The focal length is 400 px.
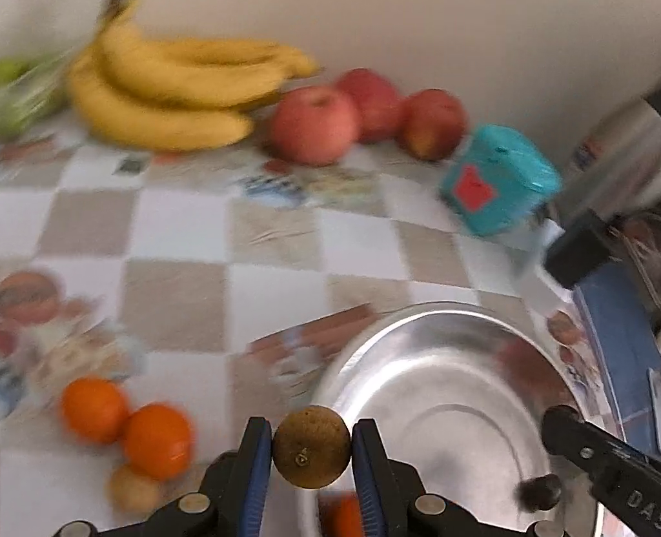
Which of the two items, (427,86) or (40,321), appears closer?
(40,321)

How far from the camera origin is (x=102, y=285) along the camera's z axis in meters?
0.210

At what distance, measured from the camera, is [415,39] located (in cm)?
38.7

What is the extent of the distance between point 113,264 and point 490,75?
0.462 m

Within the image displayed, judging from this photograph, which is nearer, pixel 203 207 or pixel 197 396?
pixel 197 396

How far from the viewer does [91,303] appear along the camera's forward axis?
0.202 metres

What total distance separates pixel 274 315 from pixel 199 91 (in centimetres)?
18.0

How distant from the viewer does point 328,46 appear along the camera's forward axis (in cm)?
38.1

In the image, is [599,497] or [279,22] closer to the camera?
[599,497]

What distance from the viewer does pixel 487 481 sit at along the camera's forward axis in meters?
0.219

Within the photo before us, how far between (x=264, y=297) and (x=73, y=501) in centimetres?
16.3

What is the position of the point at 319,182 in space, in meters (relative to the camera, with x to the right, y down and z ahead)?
(-0.008, -0.071, 0.323)

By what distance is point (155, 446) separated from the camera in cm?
14.7

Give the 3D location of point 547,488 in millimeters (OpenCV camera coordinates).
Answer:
(152, 142, 210)

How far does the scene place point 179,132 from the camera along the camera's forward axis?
27.8 centimetres

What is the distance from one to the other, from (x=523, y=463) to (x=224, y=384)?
0.701ft

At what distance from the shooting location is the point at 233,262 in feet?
0.816
